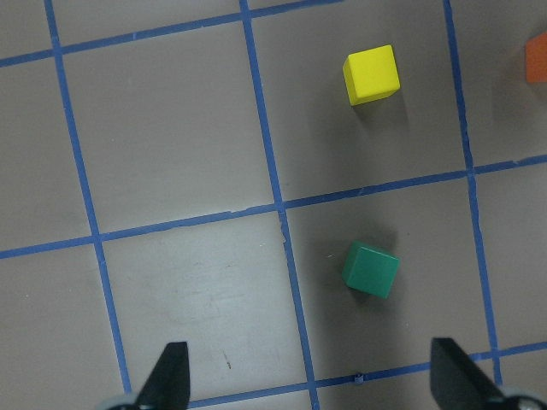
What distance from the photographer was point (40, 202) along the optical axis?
0.507m

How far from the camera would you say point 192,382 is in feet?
1.711

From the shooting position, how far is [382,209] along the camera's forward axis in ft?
1.644

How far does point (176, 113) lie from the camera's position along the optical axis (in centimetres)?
49.6

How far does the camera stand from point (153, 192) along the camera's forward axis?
504 millimetres

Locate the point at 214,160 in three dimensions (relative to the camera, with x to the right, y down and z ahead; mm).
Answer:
(-77, -59, 500)

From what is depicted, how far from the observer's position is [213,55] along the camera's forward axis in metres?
0.490

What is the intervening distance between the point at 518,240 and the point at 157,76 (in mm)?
499

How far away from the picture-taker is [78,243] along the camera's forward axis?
51.0 cm

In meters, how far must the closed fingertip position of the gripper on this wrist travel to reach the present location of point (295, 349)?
0.379

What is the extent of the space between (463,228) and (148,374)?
45.0 centimetres

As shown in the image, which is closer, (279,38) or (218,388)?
(279,38)

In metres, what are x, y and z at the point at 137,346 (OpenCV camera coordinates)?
(-0.182, 0.183, 0.519)

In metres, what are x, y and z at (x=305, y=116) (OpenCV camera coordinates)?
(0.037, -0.112, 0.494)

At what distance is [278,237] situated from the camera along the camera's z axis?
1.659 feet

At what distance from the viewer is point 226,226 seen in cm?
50.6

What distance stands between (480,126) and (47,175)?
54.9cm

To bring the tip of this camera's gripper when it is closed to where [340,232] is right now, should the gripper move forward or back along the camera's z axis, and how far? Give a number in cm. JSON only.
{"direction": "forward", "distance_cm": 34.4}

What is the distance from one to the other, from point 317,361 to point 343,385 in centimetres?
4.7

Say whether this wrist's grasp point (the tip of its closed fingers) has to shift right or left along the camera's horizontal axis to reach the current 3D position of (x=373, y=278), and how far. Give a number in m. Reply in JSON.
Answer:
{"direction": "right", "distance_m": 0.099}

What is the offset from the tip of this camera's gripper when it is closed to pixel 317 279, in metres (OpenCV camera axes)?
(0.041, 0.037, 0.349)

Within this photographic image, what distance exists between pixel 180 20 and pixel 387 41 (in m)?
0.255

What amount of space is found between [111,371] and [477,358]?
0.479m
